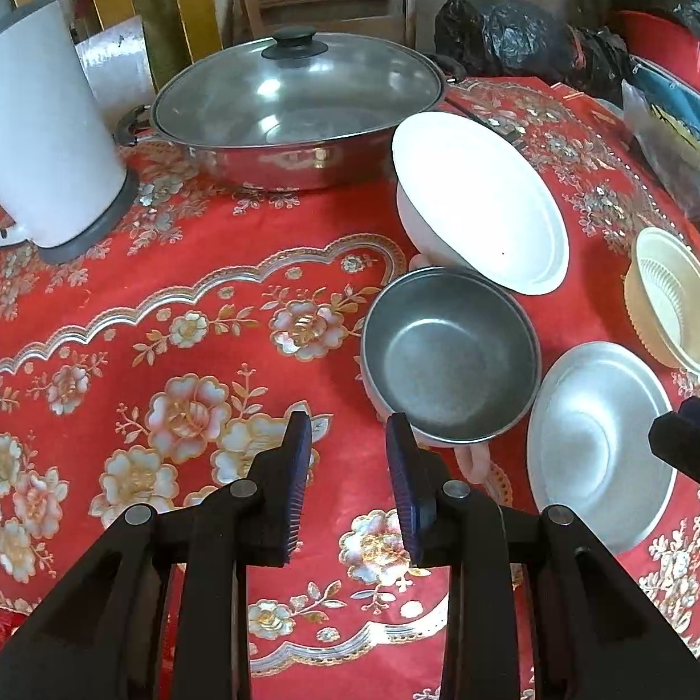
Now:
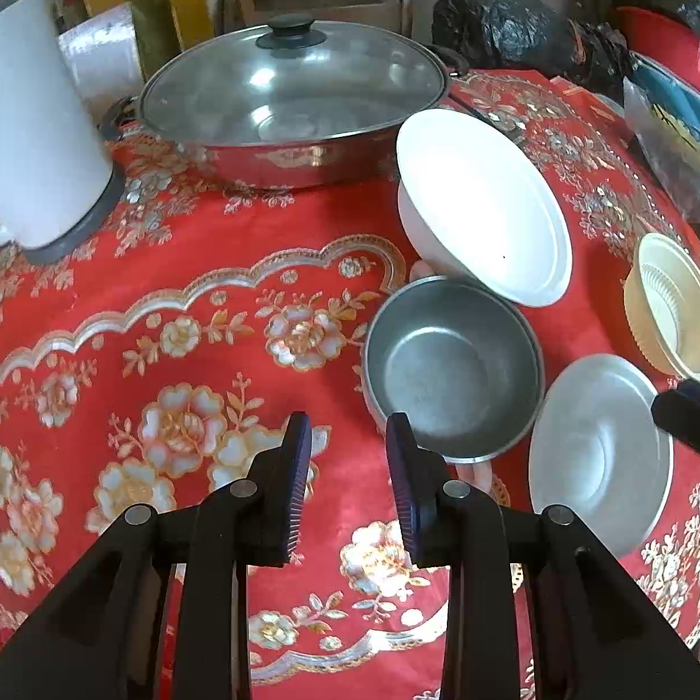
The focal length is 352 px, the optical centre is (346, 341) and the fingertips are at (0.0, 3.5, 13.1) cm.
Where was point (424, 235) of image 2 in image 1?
[423, 231]
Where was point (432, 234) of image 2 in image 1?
[431, 230]
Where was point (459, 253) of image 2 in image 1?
[457, 246]
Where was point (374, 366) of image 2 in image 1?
[374, 355]
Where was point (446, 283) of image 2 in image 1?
[443, 273]
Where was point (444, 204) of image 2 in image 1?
[442, 202]
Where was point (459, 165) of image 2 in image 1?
[456, 166]
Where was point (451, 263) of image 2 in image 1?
[449, 255]
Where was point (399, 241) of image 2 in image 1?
[399, 238]
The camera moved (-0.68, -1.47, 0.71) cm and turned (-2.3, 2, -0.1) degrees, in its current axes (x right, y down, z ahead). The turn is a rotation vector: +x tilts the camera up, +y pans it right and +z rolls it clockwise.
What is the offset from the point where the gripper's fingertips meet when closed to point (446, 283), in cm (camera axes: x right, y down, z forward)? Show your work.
Match in image 1: (443, 273)
Lens distortion: small
With the camera's turn undone = (443, 273) rotated by (2.3, -2, 0.1) degrees = (431, 259)
Shift in y = 259 − 283 = -24 px
Pixels from centre = 259 − 341 = -82 px
Depth = (focal length × move down − pixels from centre × move ahead) ÷ shift = (352 × (-1.47) − (-82) × 0.71) ÷ (-24) = (-517.44 − (-58.22)) ÷ (-24) = -459.22 ÷ (-24) = 19.1 cm
Right of the camera ≈ 5.6 cm
Down from the camera ≈ -3.3 cm
Offset = (right, down, depth) − fingertips = (5.6, -3.3, 19.1) − (0.0, 3.5, 13.1) = (5.6, -6.8, 6.0) cm
Between the fingers? no
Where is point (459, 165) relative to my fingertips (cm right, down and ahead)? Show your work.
Match in image 1: (456, 166)
Lens distortion: too large to triangulate
Depth by eye ≈ 22.0 cm
Right of the camera ≈ 8.0 cm
Down from the camera ≈ -12.5 cm
Offset = (right, down, depth) − fingertips = (8.0, -12.5, 22.0) − (0.0, 3.5, 13.1) = (8.0, -16.0, 8.9) cm
Between the fingers? no
